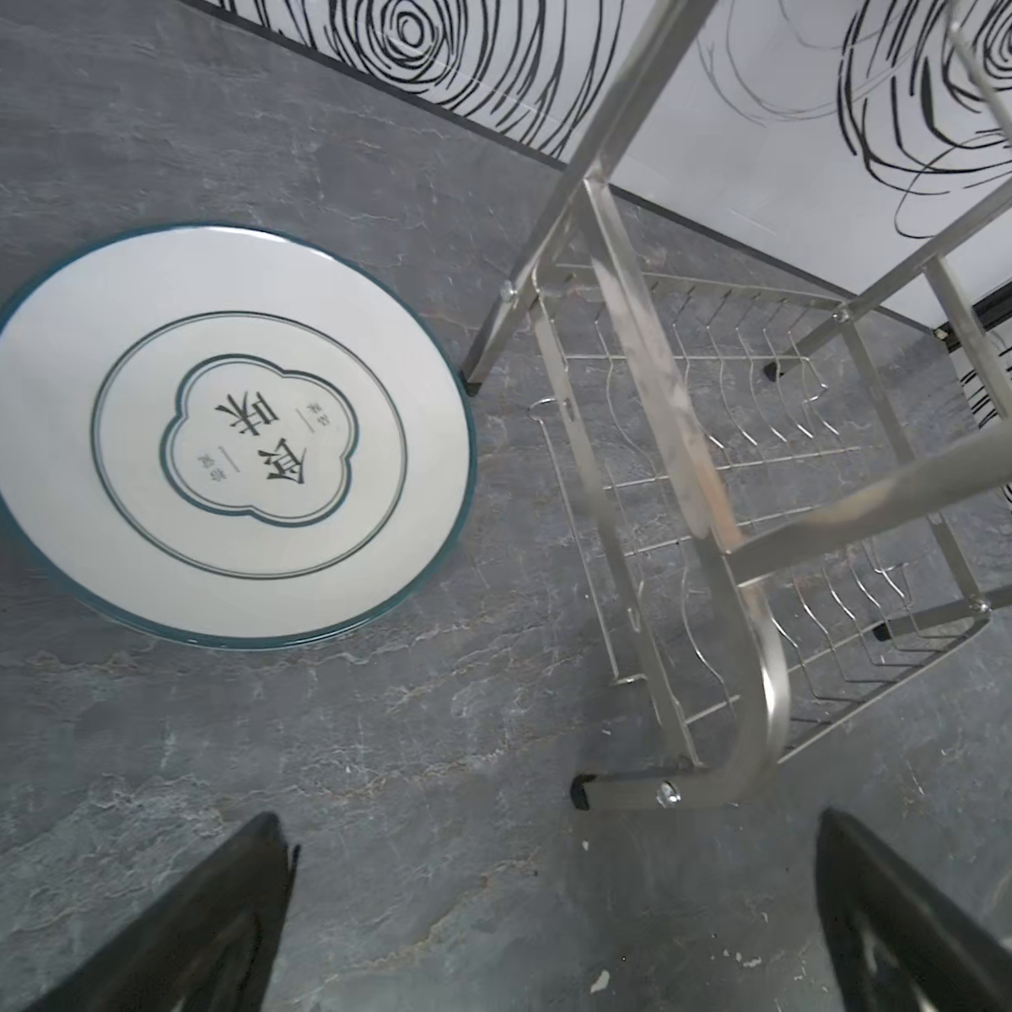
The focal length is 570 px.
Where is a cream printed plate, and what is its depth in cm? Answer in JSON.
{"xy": [226, 444], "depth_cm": 26.3}
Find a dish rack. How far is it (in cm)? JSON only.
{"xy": [772, 542], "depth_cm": 17.0}
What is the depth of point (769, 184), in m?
0.56
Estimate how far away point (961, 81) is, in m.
0.50
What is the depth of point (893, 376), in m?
0.64
